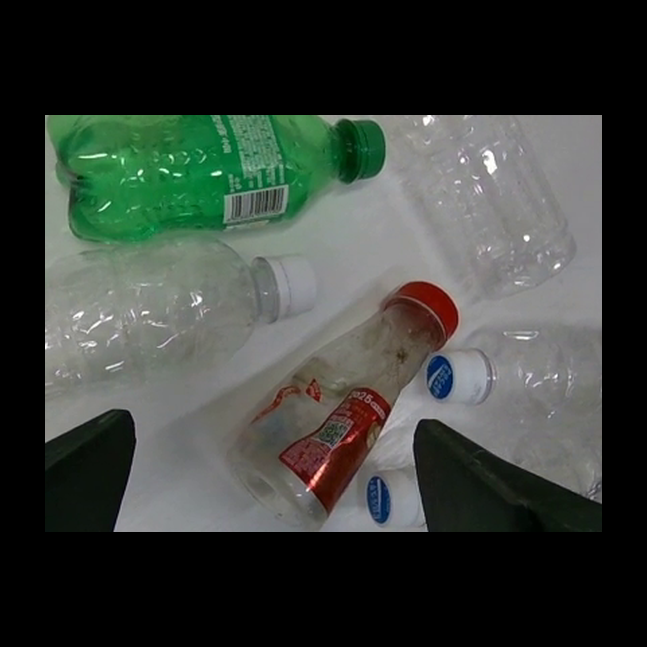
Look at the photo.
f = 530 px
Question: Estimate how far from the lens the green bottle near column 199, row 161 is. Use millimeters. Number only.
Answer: 226

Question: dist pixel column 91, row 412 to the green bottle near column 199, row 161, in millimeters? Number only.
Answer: 128

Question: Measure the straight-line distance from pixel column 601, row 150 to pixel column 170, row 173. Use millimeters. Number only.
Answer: 343

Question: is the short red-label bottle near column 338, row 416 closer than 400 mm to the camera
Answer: yes

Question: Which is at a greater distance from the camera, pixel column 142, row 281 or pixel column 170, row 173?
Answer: pixel column 142, row 281

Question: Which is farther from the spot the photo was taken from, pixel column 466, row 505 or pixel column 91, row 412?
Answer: pixel column 91, row 412

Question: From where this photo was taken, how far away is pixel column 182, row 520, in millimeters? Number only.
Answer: 258

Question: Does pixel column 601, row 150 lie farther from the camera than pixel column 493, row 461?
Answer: yes

